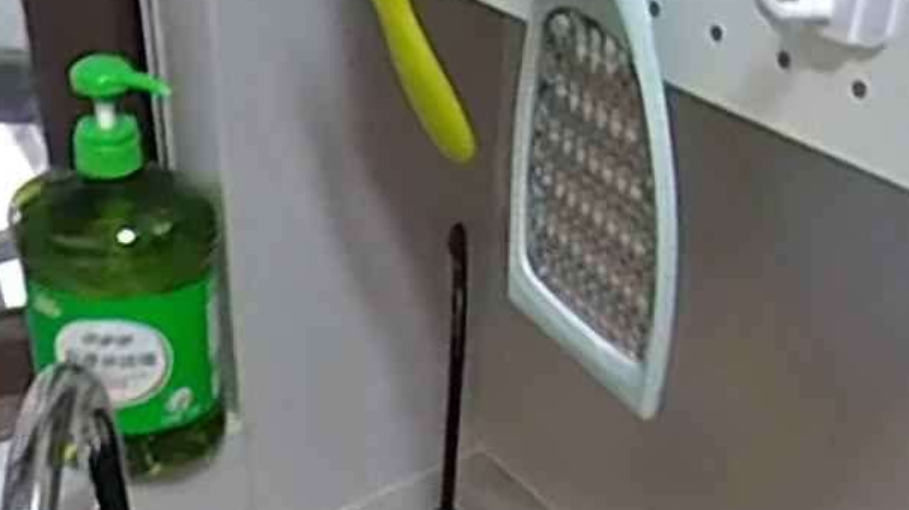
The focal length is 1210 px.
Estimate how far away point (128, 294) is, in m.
0.694
